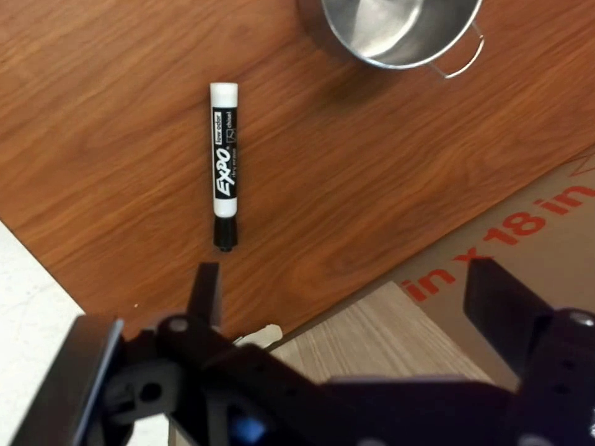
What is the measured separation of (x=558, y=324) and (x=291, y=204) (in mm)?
232

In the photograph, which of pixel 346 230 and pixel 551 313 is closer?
pixel 551 313

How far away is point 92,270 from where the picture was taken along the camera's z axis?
12.75 inches

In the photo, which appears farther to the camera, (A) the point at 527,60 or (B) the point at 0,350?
(B) the point at 0,350

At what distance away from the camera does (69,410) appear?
0.083 m

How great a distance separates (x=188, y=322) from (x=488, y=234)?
1.019 ft

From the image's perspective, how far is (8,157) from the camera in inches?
11.28

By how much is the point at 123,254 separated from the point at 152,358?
0.779ft

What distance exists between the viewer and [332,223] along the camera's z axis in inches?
13.88

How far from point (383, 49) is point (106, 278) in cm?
25.4

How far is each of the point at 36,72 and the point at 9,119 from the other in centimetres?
3.5

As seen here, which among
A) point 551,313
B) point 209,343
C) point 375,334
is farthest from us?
point 375,334

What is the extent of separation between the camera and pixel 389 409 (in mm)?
89

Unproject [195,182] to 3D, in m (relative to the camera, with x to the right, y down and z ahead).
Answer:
(-0.072, -0.029, 0.318)

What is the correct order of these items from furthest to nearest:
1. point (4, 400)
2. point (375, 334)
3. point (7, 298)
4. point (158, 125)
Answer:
point (4, 400), point (7, 298), point (375, 334), point (158, 125)

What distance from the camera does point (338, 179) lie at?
0.341 meters

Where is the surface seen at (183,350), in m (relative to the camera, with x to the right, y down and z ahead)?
(-0.026, 0.029, 0.103)

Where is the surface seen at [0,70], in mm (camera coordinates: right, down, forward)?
(-183, -94, 270)

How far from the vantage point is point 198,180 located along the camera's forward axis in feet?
1.044

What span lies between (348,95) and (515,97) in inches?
5.19

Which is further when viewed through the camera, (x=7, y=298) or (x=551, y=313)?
(x=7, y=298)

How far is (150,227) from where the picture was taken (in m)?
0.322

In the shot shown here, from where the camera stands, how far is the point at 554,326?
0.402ft
